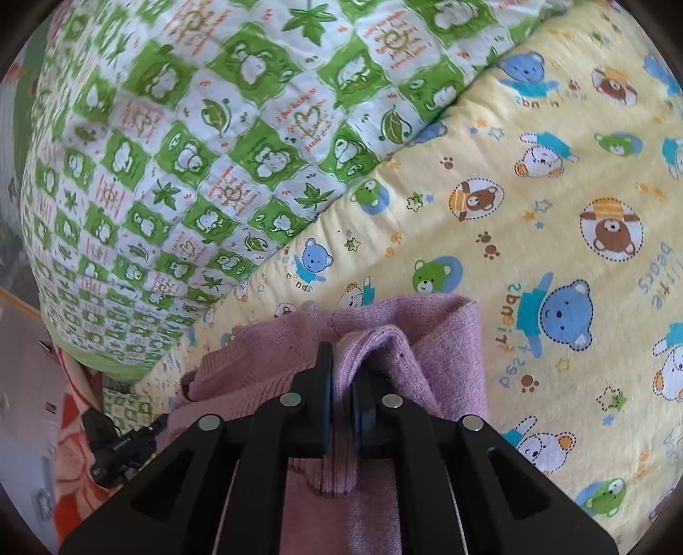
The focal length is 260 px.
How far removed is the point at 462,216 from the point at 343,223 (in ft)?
0.27

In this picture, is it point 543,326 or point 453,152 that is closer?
point 543,326

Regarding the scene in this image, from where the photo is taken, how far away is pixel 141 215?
0.17m

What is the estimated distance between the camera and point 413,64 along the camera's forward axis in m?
0.11

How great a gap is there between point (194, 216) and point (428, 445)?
0.703 feet

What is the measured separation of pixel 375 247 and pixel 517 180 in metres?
0.10

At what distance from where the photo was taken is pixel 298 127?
0.14m

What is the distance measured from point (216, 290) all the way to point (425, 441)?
10.83 inches

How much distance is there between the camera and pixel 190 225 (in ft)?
0.63

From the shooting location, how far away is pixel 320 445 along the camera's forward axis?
2.60 inches

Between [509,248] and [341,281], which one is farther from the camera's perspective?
[341,281]

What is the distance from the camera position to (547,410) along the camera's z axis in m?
0.07

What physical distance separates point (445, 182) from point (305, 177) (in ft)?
0.30

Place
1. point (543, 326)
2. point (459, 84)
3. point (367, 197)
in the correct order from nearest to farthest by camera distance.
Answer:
point (543, 326), point (459, 84), point (367, 197)

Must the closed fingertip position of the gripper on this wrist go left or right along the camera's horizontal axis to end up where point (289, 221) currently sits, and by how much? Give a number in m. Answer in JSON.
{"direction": "left", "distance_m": 0.041}

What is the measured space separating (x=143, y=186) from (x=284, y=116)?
4.91 inches

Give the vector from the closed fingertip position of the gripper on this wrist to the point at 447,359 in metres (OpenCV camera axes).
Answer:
(0.040, -0.007, -0.037)

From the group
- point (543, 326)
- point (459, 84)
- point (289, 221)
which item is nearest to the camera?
point (543, 326)

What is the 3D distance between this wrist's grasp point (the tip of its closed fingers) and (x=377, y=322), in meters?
0.03

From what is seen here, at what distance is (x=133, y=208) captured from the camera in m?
0.16

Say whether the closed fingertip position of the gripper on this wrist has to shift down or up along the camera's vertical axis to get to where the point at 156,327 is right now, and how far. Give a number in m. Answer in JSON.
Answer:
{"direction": "down", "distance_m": 0.033}

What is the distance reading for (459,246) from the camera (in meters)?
0.12

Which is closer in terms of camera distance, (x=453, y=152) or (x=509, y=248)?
(x=509, y=248)

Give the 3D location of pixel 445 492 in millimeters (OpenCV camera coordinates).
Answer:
(24, 48, 43)

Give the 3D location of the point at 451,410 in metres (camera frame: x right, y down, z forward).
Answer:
(0.042, 0.048, 0.085)

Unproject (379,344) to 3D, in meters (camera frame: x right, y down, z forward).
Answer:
(0.016, 0.024, 0.099)

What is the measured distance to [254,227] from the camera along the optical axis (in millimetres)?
207
